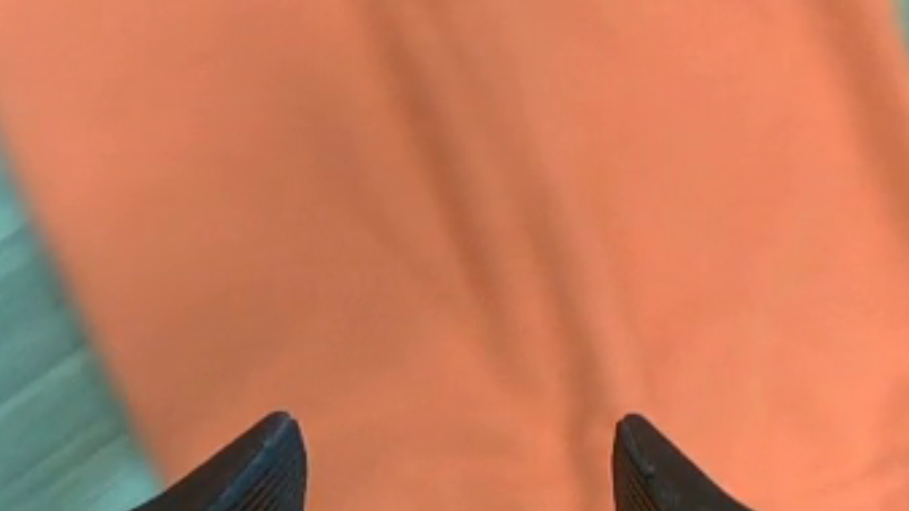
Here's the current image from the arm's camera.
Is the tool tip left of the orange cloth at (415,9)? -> no
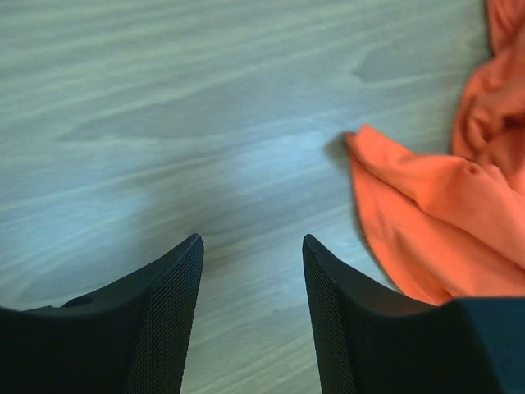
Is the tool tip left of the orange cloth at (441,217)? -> yes
